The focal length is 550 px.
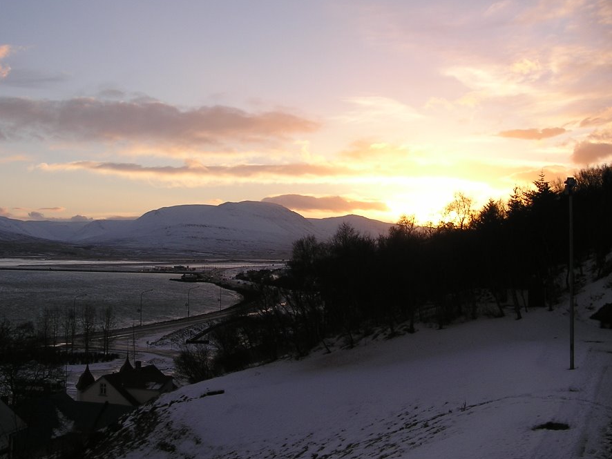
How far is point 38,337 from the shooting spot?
5345cm

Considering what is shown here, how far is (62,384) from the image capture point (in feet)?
144

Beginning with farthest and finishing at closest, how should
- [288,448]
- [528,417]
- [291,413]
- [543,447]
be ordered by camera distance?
[291,413], [288,448], [528,417], [543,447]

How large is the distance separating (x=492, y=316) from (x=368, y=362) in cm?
909

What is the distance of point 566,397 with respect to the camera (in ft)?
48.0

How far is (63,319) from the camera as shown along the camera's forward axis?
7748cm

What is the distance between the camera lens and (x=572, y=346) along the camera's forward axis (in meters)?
18.7

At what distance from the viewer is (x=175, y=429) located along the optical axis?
26.0 metres

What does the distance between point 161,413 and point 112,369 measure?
87.2 feet

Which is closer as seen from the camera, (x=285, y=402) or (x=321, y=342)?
(x=285, y=402)

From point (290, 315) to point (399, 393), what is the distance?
2371 centimetres

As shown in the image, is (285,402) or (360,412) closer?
(360,412)

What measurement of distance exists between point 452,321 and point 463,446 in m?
27.5

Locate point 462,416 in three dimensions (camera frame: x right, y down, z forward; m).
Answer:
(4.52, 5.40, 15.96)

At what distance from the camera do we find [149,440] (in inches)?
1012

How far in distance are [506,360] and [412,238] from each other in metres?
23.5

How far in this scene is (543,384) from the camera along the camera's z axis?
664 inches

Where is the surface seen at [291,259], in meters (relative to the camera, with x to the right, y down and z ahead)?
(-1.38, 2.79, 51.79)

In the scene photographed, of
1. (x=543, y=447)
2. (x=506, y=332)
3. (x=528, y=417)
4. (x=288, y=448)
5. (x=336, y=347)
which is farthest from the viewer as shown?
(x=336, y=347)

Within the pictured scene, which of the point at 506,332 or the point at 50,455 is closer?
the point at 50,455

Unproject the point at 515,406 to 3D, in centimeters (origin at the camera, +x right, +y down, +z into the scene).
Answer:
(558, 470, 1468)

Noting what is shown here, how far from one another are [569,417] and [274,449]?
38.4ft

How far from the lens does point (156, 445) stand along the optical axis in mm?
25050
